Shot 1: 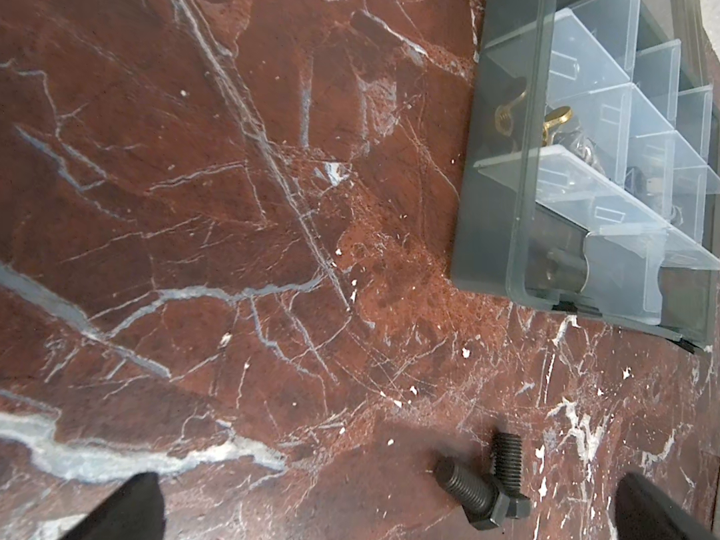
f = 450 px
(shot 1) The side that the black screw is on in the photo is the right.
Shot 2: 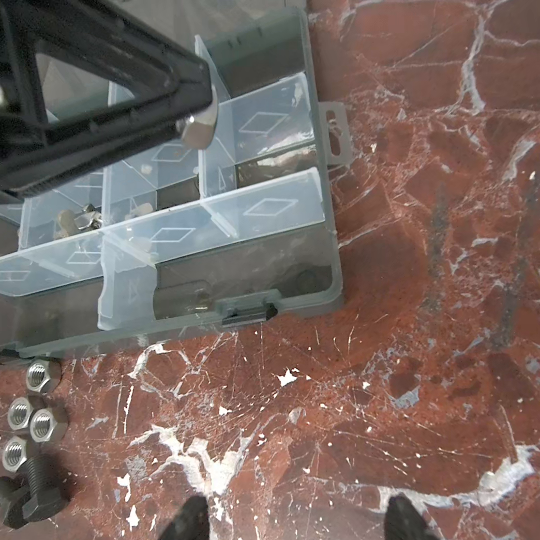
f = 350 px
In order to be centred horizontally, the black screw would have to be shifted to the right.
